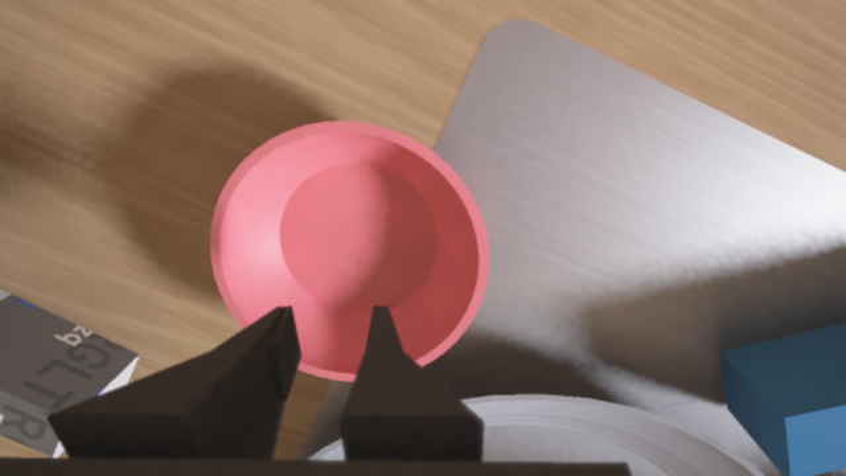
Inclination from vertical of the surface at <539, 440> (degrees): 90 degrees
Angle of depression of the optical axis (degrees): 71 degrees
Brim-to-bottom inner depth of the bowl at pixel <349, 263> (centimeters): 1.9 cm
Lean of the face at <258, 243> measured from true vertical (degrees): 40 degrees
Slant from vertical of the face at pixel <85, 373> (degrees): 0 degrees
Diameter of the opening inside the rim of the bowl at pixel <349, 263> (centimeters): 7.8 cm
